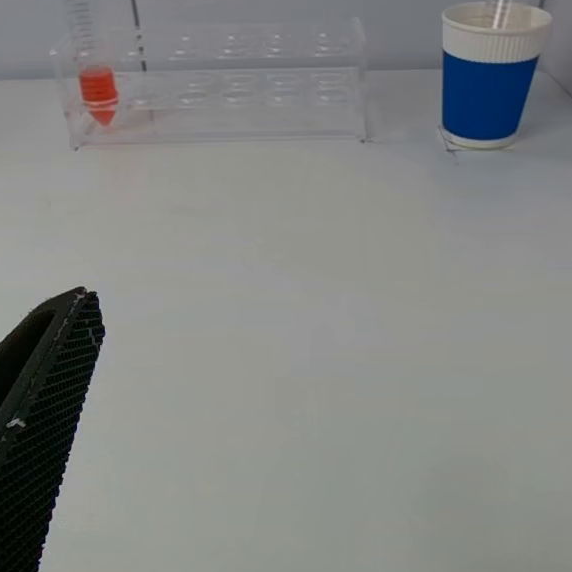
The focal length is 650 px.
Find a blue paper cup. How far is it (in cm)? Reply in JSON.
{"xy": [488, 54], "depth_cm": 45.0}
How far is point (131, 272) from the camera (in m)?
0.383
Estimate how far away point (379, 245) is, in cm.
40.1
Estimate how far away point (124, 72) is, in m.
0.652
